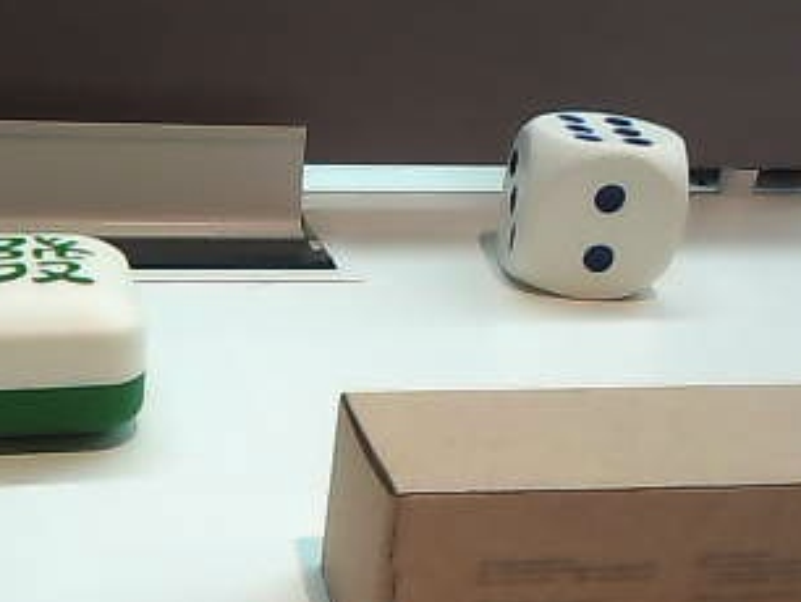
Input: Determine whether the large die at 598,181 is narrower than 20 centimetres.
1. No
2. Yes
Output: 2.
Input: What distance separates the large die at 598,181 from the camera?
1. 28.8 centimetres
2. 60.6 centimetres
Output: 2.
